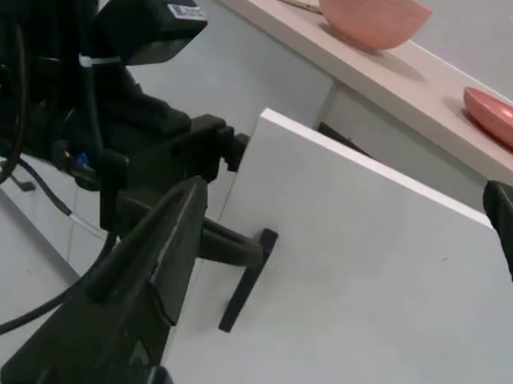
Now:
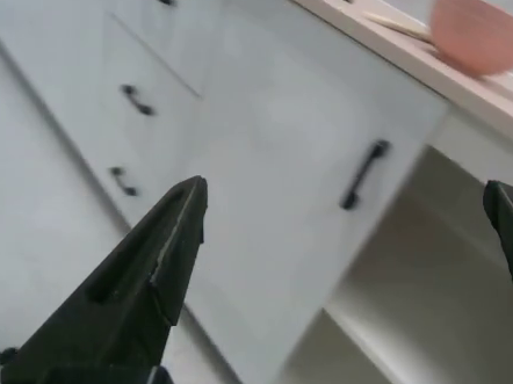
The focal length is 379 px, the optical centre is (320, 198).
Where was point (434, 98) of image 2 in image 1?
[322, 74]
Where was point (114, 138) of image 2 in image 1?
hidden
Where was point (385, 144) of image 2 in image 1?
hidden
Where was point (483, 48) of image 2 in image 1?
[372, 23]
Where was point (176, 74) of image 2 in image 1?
hidden
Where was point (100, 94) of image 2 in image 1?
out of view
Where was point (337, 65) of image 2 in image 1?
[227, 41]
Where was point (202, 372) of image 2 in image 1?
hidden
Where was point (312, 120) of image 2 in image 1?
[208, 100]
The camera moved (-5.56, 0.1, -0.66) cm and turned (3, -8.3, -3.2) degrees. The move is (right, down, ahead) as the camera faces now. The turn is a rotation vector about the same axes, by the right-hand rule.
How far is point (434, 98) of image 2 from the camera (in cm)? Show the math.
Same point in image 1: (322, 74)
Lens distortion: small
Without the rotation = (322, 74) rotated by (-3, 8.3, 3.2) degrees = (383, 96)
Shift in x = 383 - 434 = -51 px
Pixels from centre = 383 - 320 = 63 px
Depth = (focal length * move right - pixels from centre * move ahead) / shift = (379 * (-5.56) - 63 * (-0.66)) / (-51) = (-2107.24 - (-41.58)) / (-51) = -2065.66 / (-51) = 40.5 cm
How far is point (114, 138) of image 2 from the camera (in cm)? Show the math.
Same point in image 1: hidden, so can't triangulate
Depth ≈ 93.5 cm
